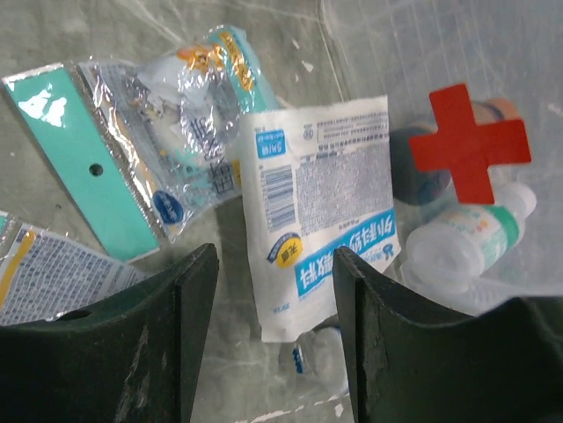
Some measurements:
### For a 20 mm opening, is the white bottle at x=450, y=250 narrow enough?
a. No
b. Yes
a.

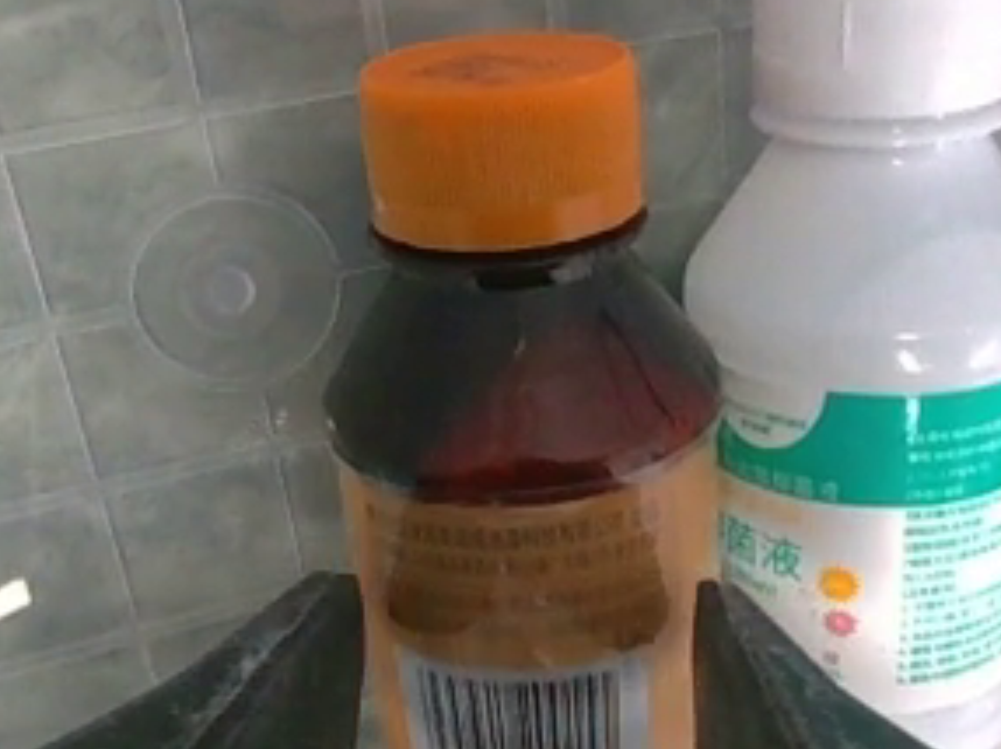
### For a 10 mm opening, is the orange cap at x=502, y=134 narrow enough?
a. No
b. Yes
a.

